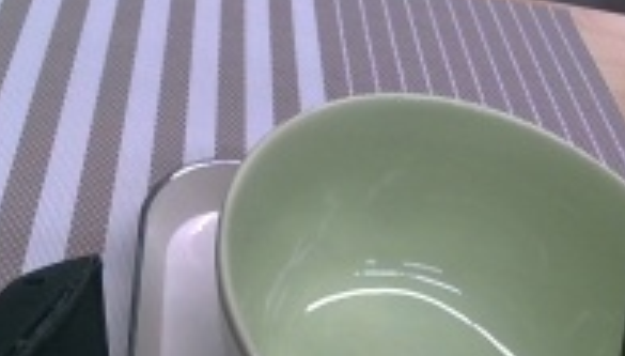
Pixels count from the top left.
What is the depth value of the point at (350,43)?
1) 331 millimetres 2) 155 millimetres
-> 1
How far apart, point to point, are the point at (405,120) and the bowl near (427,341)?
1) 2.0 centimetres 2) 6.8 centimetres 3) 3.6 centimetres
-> 2
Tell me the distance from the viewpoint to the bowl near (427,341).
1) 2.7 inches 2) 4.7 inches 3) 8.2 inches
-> 3
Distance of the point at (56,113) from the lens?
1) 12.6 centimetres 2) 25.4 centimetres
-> 2
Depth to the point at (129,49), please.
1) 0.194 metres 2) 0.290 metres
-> 2
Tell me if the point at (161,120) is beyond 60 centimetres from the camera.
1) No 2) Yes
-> 1
